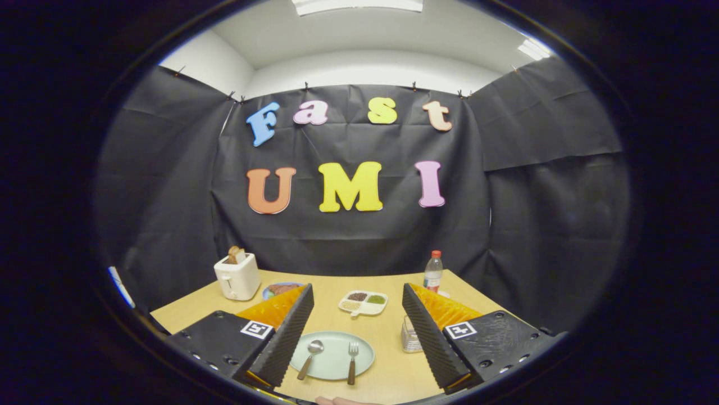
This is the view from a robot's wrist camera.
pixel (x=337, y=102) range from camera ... 1015 millimetres.
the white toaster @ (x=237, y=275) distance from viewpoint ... 441 millimetres.
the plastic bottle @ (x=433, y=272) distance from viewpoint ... 514 millimetres.
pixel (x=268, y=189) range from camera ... 951 millimetres.
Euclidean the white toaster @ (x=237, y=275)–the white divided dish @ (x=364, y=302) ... 448 millimetres.
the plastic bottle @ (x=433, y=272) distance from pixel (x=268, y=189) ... 964 millimetres.
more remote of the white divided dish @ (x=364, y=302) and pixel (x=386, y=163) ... Pixel (x=386, y=163).
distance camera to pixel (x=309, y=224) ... 973 millimetres.
